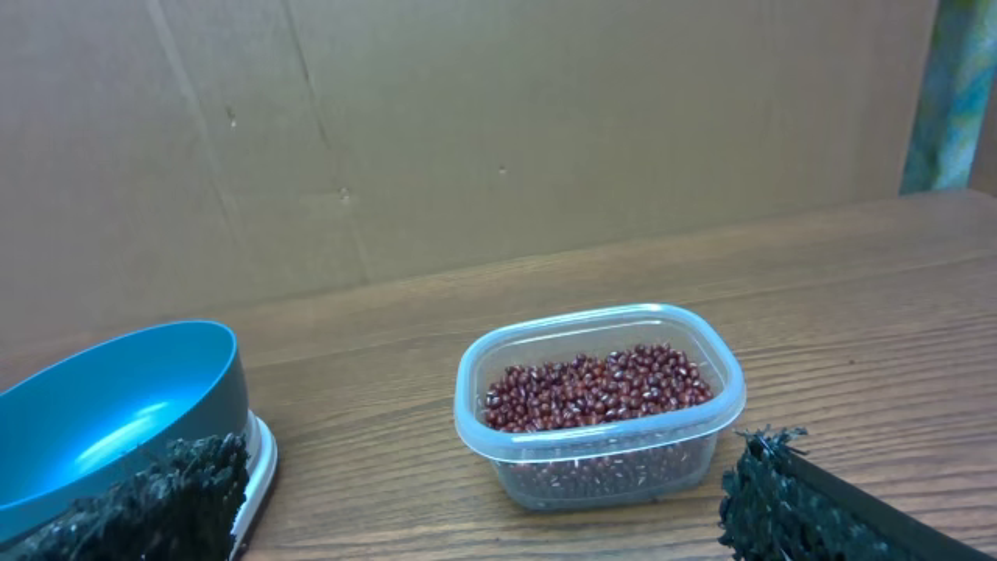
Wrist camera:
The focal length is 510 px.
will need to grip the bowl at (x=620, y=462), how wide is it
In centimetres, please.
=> 15.1 cm
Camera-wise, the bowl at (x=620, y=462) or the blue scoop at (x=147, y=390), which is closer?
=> the bowl
